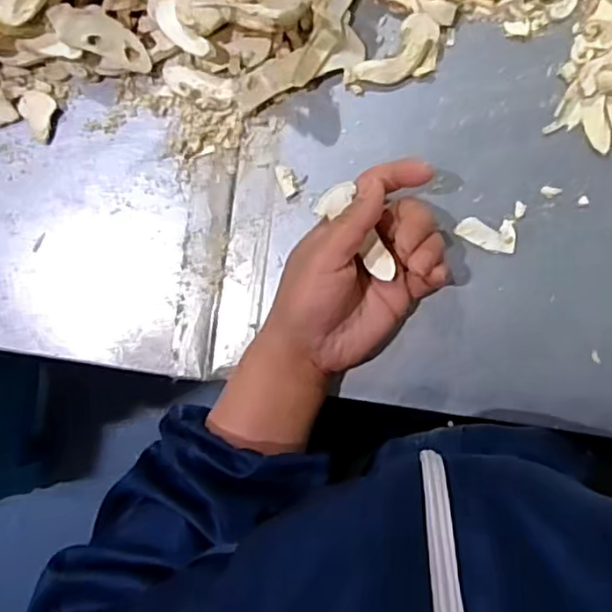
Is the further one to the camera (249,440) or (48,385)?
(48,385)

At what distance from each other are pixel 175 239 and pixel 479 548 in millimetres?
301

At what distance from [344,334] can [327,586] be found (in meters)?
0.177

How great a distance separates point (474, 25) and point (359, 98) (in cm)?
9.2

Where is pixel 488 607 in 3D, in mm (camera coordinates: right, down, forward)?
(67, 111, 231)

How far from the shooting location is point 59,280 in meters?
0.469

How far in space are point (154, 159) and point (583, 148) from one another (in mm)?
302

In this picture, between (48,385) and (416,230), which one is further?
(48,385)

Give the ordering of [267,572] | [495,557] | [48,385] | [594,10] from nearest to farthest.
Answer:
[495,557] < [267,572] < [594,10] < [48,385]

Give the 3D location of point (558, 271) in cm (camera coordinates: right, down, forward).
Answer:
(17.3, -2.4, 42.6)

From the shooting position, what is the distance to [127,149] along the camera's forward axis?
458 mm

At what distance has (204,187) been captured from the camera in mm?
454

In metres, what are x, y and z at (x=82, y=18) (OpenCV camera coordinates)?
(-0.150, -0.192, 0.414)

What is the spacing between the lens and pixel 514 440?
414mm

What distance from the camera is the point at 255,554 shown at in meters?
0.290

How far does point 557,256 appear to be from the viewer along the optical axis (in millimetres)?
425

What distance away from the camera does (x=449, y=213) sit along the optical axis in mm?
432

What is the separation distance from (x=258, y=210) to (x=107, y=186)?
4.48 inches

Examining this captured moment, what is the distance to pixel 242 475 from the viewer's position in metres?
0.386

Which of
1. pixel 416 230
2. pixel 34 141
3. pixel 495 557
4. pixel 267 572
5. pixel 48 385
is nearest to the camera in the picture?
pixel 495 557

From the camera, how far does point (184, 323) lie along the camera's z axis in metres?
0.458

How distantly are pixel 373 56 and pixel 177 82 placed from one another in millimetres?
141

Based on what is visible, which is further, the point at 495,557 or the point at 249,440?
the point at 249,440
